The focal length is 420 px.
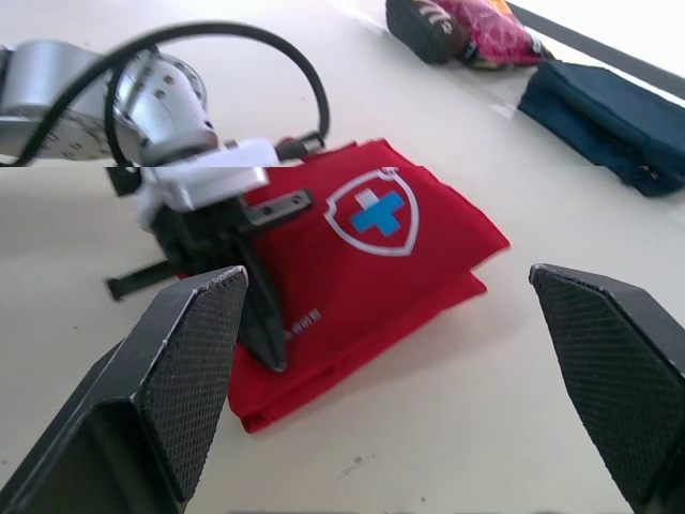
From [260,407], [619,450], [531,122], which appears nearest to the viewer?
[619,450]

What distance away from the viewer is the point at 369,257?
0.260 meters

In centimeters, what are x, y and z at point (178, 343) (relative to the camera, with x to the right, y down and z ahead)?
(-2.7, 1.4, 6.7)

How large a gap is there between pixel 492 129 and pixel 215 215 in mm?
378

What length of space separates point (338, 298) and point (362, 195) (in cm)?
7.6

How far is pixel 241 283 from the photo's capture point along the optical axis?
10.0 centimetres

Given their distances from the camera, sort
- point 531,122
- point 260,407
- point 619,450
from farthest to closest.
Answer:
point 531,122 > point 260,407 > point 619,450

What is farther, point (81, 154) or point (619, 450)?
point (81, 154)

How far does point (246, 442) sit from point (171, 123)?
183 millimetres

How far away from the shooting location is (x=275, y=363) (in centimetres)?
22.4

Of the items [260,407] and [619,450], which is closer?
[619,450]

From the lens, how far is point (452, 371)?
264 mm

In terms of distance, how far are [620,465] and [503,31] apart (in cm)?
60.9

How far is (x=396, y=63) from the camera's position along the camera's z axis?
572 millimetres

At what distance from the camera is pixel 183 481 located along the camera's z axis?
0.218 feet

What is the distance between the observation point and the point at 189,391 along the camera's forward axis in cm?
7.0

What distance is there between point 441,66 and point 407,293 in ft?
1.486

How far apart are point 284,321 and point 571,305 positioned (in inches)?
6.98

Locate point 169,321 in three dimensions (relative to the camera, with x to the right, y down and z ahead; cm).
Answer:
(-2.9, 1.1, 6.9)

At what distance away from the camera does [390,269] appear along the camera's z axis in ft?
0.839

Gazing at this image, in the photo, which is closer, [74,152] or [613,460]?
[613,460]

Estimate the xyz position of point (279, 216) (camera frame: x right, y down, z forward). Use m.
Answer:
(-0.039, -0.025, 0.255)

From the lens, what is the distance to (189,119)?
24.2cm
